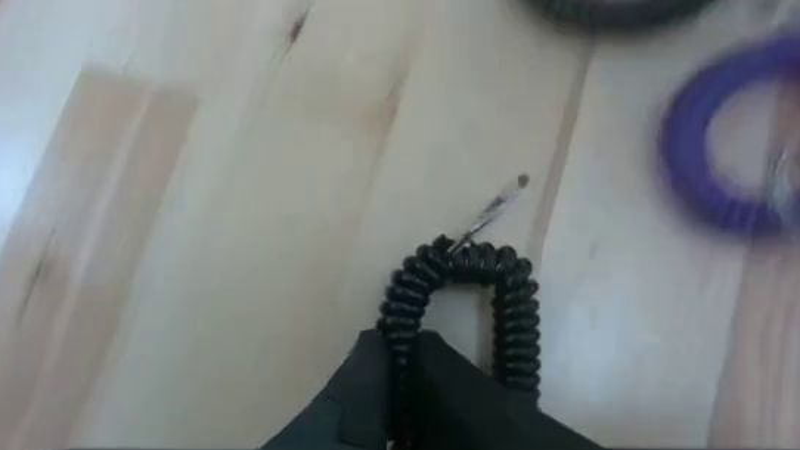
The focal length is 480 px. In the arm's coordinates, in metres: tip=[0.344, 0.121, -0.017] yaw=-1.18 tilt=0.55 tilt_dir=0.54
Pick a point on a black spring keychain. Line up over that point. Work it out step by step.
Black spring keychain: pixel (464, 301)
Going straight down, the gripper lands at: (399, 350)
Offset right in the image ~ 0.014 m
Offset up in the image ~ 0.010 m
Image right, in the arm's axes = (cos(yaw), sin(yaw)) = (cos(-1.18), sin(-1.18)) = (0.381, -0.925)
Image up, in the arm's axes = (-sin(yaw), cos(yaw)) = (0.925, 0.381)
Move = offset right * image right + offset up * image up = 0.014 * (0.381, -0.925) + 0.010 * (0.925, 0.381) = (0.015, -0.009) m
Target = tip + move = (0.344, 0.121) + (0.015, -0.009) = (0.359, 0.112) m
Distance to move = sqrt(0.015**2 + (-0.009)**2) = 0.017 m
Already lined up (within 0.02 m)? 0.017 < 0.02, so yes
